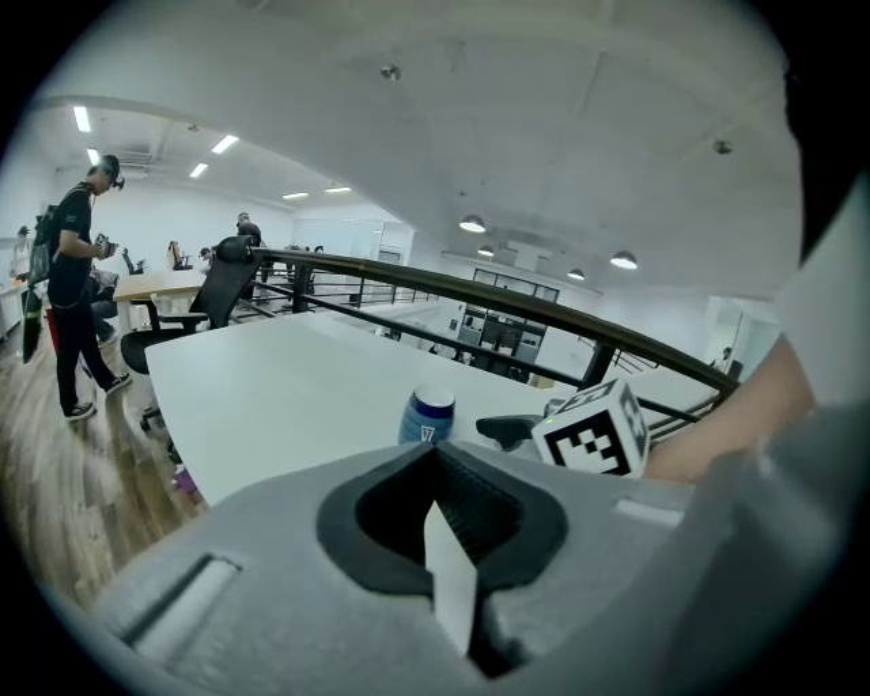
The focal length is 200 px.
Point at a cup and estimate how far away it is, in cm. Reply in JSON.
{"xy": [428, 413], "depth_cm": 25.1}
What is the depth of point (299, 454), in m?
0.221
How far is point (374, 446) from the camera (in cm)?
27.3
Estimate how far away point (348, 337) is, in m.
0.621
